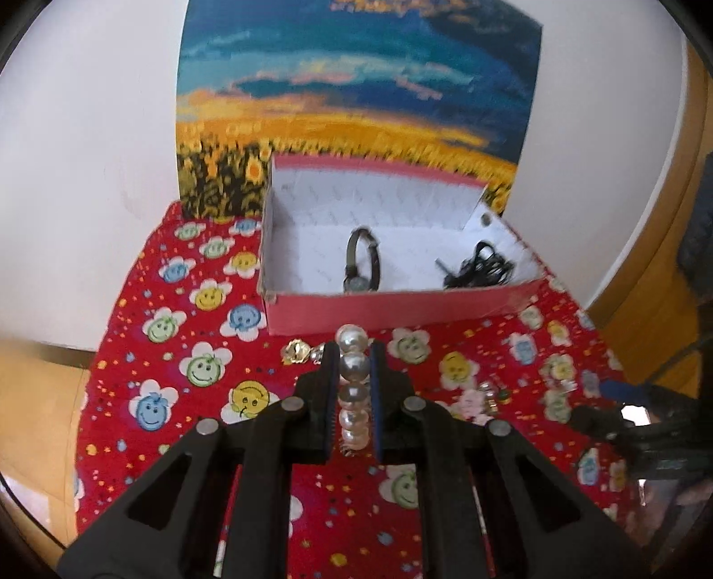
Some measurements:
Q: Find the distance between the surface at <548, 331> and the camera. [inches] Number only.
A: 10.2
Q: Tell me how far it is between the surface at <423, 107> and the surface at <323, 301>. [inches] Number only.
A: 11.0
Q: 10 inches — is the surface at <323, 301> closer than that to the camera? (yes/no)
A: Yes.
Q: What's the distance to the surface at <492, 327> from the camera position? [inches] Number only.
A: 9.9
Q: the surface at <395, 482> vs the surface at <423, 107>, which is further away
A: surface at <423, 107>
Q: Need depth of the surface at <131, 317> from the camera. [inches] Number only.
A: 7.3
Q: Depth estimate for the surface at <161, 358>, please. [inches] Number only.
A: 6.6
